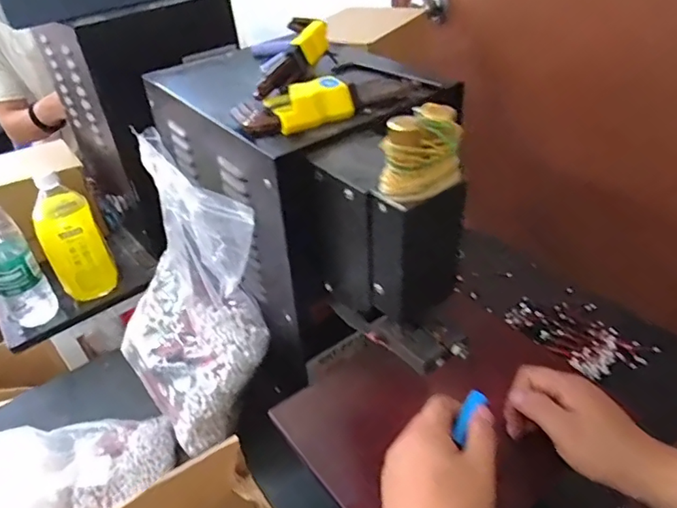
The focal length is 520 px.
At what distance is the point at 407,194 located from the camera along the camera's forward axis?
0.37 meters

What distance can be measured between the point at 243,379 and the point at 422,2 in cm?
91.9

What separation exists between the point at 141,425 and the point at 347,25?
0.84 meters

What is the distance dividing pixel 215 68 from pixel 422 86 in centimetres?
25.7

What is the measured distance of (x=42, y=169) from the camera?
73.8 centimetres

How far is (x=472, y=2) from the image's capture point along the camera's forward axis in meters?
1.06

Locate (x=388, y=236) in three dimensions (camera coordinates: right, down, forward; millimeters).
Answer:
(38, -14, 404)

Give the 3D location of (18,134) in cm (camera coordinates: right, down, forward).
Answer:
(-84.2, -31.6, 131.8)

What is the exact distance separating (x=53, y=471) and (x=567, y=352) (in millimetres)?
643

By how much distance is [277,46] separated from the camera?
2.021 feet

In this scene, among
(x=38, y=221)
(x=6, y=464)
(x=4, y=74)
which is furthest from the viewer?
(x=4, y=74)

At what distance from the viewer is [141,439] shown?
1.957ft

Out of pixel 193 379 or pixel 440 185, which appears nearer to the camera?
pixel 440 185

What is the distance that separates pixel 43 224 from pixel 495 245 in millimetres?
718

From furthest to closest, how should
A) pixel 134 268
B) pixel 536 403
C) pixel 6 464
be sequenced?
pixel 134 268 → pixel 6 464 → pixel 536 403

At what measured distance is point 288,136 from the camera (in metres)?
0.45

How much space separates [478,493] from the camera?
379mm

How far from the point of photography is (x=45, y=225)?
729 mm

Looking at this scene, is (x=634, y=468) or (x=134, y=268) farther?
(x=134, y=268)

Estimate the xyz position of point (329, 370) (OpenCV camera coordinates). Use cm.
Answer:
(-1.1, 13.0, 57.8)

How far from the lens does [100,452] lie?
57.7cm

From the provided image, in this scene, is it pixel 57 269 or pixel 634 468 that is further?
pixel 57 269

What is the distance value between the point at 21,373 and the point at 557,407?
126.6cm
